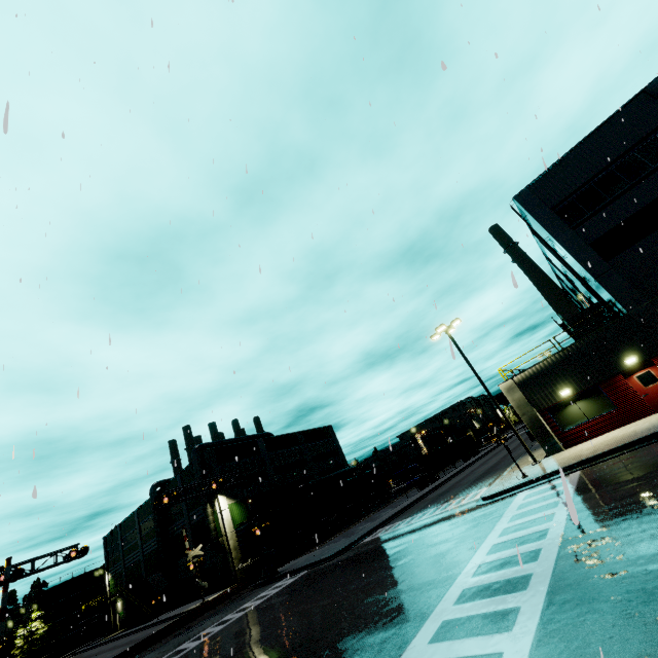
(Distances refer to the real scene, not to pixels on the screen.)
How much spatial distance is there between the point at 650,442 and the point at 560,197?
1516 cm

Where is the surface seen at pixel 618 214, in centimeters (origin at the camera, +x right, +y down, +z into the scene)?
(1673, -663, 1902)

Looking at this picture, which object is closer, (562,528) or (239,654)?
(562,528)

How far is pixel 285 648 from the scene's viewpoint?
10.4 meters

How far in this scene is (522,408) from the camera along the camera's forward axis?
21.0 meters

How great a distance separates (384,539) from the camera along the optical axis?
2119 centimetres

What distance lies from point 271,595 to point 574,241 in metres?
28.8

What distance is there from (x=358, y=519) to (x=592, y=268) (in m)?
36.2

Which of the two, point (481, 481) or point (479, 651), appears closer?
point (479, 651)

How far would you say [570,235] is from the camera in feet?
66.4

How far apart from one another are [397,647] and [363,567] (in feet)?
33.8

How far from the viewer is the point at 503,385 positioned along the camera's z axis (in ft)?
71.6

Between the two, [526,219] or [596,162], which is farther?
[526,219]

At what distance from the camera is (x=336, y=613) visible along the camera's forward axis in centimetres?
1136

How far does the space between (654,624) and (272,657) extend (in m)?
10.4

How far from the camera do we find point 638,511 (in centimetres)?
799

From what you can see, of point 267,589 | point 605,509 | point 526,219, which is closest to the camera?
point 605,509

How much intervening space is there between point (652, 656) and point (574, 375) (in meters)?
18.9

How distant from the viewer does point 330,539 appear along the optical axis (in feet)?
117

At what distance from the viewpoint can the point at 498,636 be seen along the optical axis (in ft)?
19.2

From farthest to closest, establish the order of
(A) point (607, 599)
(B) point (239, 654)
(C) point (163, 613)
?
(C) point (163, 613) → (B) point (239, 654) → (A) point (607, 599)

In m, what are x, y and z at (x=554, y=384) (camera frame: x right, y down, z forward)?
(13.85, 3.38, 20.19)

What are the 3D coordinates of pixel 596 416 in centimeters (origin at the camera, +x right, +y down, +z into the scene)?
(1531, 503, 1881)
